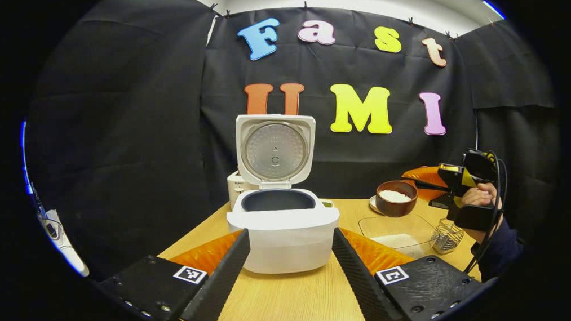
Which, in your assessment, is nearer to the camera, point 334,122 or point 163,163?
point 163,163

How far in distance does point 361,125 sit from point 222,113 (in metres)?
0.697

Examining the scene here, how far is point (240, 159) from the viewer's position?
497mm

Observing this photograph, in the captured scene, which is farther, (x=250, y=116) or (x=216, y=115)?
(x=216, y=115)

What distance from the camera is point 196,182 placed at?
83.0 centimetres

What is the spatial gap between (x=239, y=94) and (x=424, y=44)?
4.040ft

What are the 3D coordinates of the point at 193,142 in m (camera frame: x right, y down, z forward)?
(-0.460, -0.095, 0.806)

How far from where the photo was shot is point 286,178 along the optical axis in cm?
54.3

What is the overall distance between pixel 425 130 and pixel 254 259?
0.991 m

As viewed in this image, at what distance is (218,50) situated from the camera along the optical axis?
2.633 feet

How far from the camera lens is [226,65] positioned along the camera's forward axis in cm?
81.7

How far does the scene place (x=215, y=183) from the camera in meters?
0.910

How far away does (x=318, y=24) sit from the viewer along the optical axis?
0.733 m

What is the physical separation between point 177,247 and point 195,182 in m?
0.514

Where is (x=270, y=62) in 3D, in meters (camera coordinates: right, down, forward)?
(-0.086, -0.578, 0.811)

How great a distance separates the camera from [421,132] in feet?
2.423

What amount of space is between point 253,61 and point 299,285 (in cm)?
105.7

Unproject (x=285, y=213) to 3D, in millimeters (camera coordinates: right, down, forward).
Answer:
(-1, 110, 314)

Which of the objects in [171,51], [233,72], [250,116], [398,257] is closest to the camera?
[398,257]

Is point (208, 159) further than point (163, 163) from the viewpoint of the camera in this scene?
Yes

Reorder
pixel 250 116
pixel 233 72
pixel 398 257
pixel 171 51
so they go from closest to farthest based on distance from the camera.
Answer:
pixel 398 257 < pixel 250 116 < pixel 171 51 < pixel 233 72

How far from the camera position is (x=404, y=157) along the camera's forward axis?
2.557ft

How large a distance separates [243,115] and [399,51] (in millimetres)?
1000
